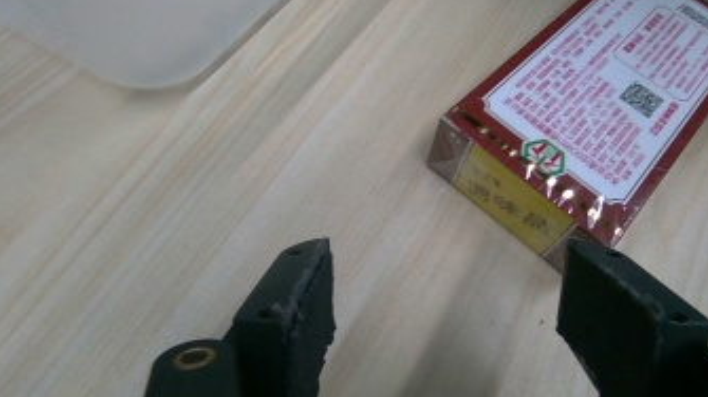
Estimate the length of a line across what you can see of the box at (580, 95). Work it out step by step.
Real size: about 5.8 cm
Edge pixels: (518, 51), (673, 161)
Size in pixels = sqrt((673 - 518)^2 + (161 - 51)^2) = 190 px
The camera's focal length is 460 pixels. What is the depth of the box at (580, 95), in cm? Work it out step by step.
Distance = focal length * real size / size in pixels = 460 * 5.8 / 190 = 14.0 cm
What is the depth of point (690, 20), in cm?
16.2
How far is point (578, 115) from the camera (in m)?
0.137
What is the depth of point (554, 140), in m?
0.133
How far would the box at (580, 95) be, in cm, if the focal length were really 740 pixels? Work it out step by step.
Distance = focal length * real size / size in pixels = 740 * 5.8 / 190 = 22.6 cm
